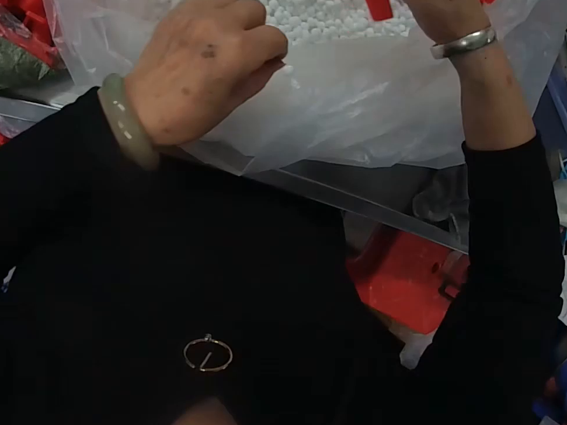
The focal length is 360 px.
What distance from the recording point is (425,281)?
73.3 cm

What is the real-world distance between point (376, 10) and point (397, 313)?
0.624 m

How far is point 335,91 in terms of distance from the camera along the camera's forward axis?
0.987ft

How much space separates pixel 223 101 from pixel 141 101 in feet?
0.163

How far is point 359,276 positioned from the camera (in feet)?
2.315

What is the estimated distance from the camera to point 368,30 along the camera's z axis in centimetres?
35.5

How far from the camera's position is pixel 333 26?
1.178ft

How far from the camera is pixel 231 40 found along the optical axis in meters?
0.187

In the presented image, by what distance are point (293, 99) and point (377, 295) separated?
528 millimetres

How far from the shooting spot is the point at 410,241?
704 mm

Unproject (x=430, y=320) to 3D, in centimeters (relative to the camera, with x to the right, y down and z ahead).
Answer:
(35.2, 24.1, 75.8)

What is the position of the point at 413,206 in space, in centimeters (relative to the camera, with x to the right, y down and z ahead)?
(18.0, -0.9, 47.1)

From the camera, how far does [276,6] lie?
1.131ft

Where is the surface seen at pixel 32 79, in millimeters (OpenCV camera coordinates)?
(-227, -130, 259)

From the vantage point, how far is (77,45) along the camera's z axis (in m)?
0.219
